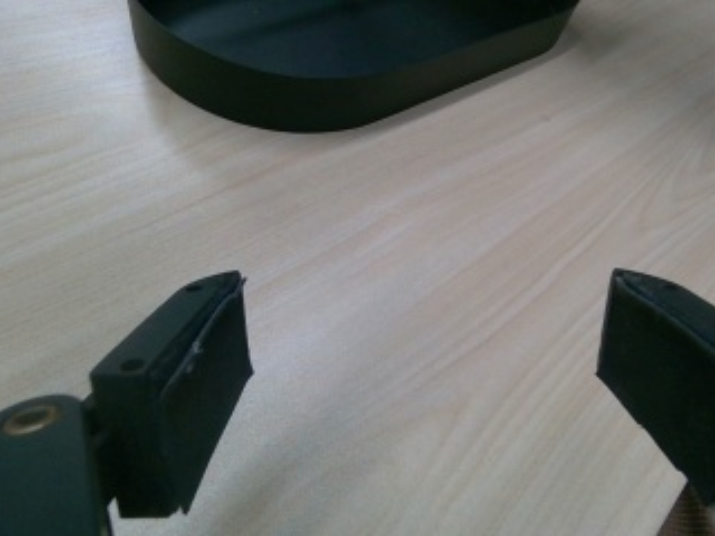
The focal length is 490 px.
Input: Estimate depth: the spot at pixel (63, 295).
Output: 0.16m
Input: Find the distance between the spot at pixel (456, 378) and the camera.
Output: 0.17m
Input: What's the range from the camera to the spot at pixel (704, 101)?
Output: 0.32m
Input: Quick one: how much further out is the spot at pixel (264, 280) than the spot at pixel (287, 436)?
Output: 0.03m
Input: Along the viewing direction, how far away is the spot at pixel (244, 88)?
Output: 0.20m
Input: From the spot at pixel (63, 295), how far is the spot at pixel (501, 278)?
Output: 0.16m
